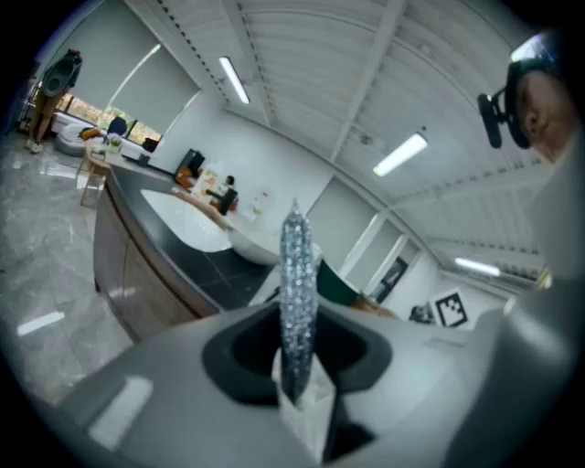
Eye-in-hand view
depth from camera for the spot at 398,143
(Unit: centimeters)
159.2 centimeters

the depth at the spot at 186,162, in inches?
117.0 inches

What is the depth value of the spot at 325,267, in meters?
2.946 meters

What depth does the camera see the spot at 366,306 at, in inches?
98.7 inches

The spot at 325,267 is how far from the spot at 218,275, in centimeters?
284.9 centimeters

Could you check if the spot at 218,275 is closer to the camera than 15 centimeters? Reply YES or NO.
NO

